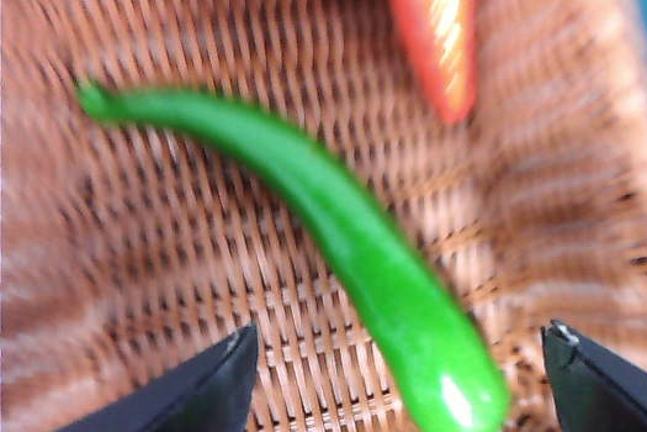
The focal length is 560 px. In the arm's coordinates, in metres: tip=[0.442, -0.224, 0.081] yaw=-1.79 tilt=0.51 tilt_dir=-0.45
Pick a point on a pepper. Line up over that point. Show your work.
Pepper: at (359, 252)
Going straight down, the gripper lands at: (389, 335)
Offset right in the picture ≈ -0.010 m
Offset up in the picture ≈ 0.025 m
Picture right, in the arm's axes = (cos(yaw), sin(yaw)) = (cos(-1.79), sin(-1.79)) = (-0.217, -0.976)
Picture up, in the arm's axes = (-sin(yaw), cos(yaw)) = (0.976, -0.217)
Move = offset right × picture right + offset up × picture up = -0.010 × (-0.217, -0.976) + 0.025 × (0.976, -0.217) = (0.027, 0.004) m
New position = tip + move = (0.442, -0.224) + (0.027, 0.004) = (0.469, -0.220) m
Distance to move = √(0.027² + 0.004²) = 0.027 m
Lined up before moving (within 0.02 m)? 0.027 ≥ 0.02, so no
